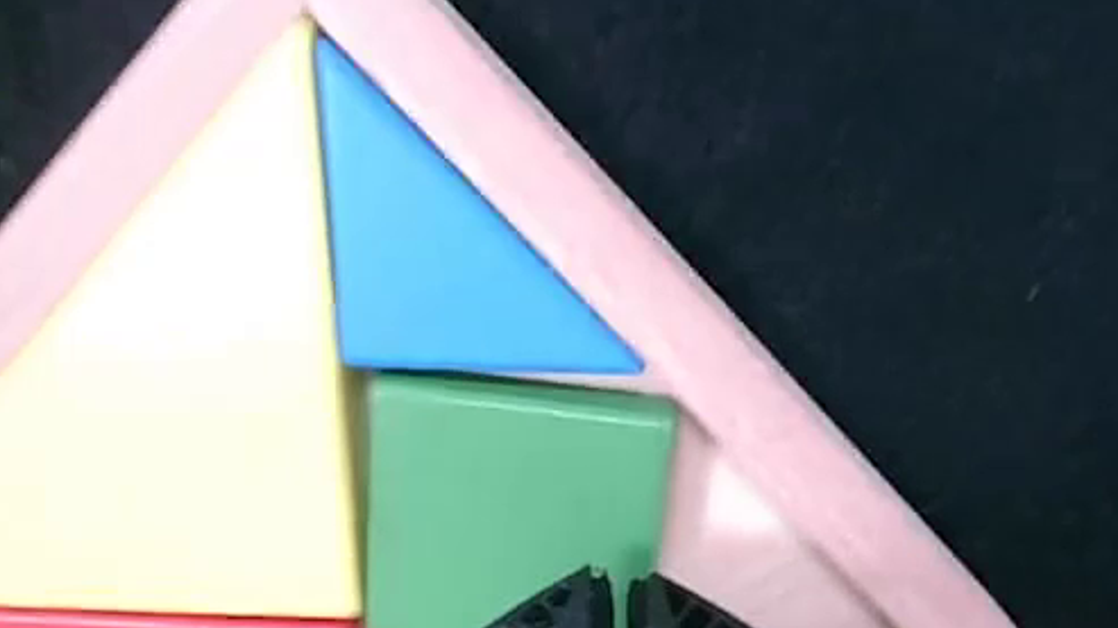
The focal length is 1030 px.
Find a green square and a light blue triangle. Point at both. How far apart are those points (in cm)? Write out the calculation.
Green square: at (518, 497), depth ≈ 12.7 cm
Light blue triangle: at (441, 248), depth ≈ 11.7 cm
Difference across the image ≈ 3.0 cm
Depth difference = 12.7 − 11.7 = 1.0 cm
Straight-line distance = √(difference across the image² + depth difference²) = √(3.0² + 1.0²) = 3.2 cm
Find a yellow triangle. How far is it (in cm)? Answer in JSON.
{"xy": [178, 418], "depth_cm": 12.4}
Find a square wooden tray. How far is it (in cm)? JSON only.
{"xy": [881, 556], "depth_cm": 13.3}
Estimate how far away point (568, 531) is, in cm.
12.8
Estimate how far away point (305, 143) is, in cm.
11.4
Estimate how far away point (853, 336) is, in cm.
12.8
